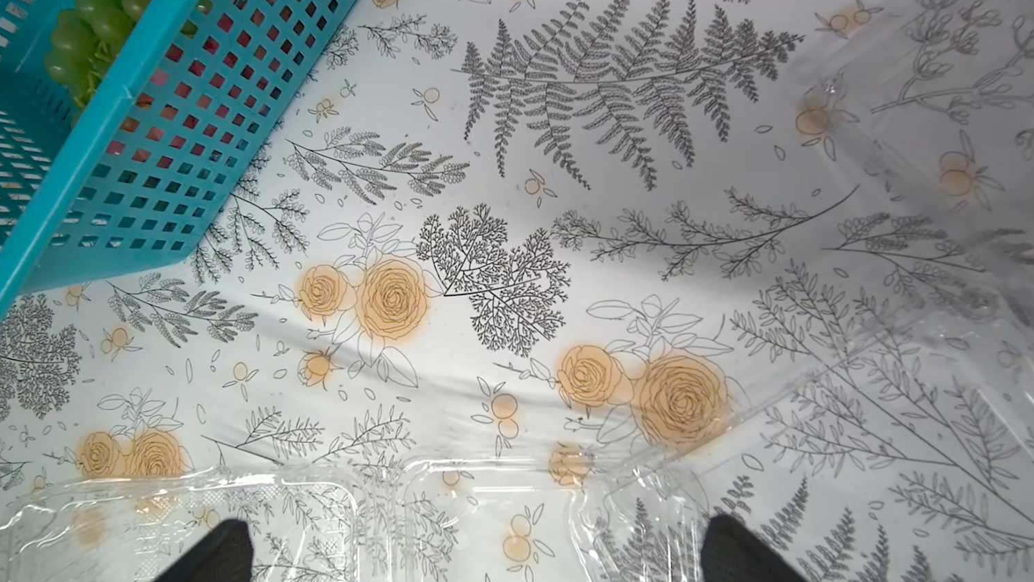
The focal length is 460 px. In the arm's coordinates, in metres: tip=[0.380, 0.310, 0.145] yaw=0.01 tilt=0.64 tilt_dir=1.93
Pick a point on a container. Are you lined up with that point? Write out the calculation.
Container: at (447, 578)
Spot straight below the gripper: (539, 433)
Error right in the picture ≈ -0.046 m
Error up in the picture ≈ -0.067 m
Picture right, in the arm's axes = (cos(yaw), sin(yaw)) = (cos(0.01), sin(0.01)) = (1.000, 0.010)
Picture up, in the arm's axes = (-sin(yaw), cos(yaw)) = (-0.010, 1.000)
Move = error right · picture right + error up · picture up = -0.046 · (1.000, 0.010) + (-0.067) · (-0.010, 1.000) = (-0.045, -0.067) m
Target = tip + move = (0.380, 0.310) + (-0.045, -0.067) = (0.335, 0.243) m
Length of the move = √((-0.045)² + (-0.067)²) = 0.081 m
Lined up (within 0.02 m)? 0.081 ≥ 0.02, so no
